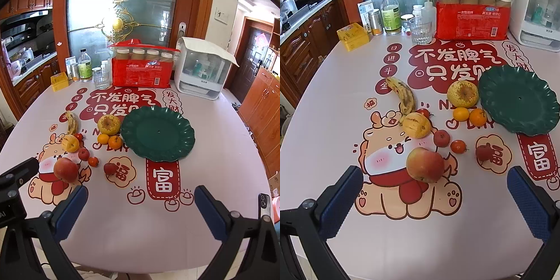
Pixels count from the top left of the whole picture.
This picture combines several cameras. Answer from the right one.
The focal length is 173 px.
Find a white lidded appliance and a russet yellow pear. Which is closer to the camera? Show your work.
White lidded appliance: pixel (544, 15), depth: about 47.1 cm
Russet yellow pear: pixel (463, 93), depth: about 37.3 cm
Comparison: 37.3 < 47.1
Closer: russet yellow pear
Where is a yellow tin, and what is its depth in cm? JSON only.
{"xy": [353, 36], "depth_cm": 57.0}
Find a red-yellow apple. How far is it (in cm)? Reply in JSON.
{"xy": [425, 164], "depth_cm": 27.4}
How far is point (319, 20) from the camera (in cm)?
128.3
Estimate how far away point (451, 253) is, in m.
0.231
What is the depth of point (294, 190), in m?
0.284
